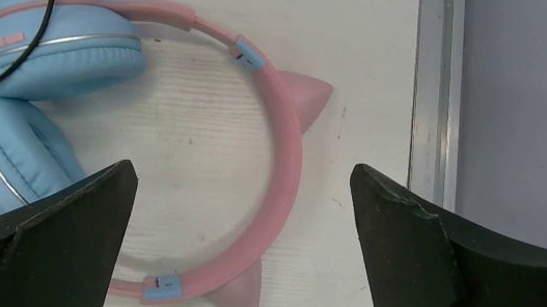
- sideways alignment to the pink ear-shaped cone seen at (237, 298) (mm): left: 9
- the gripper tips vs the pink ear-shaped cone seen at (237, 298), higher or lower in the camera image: higher
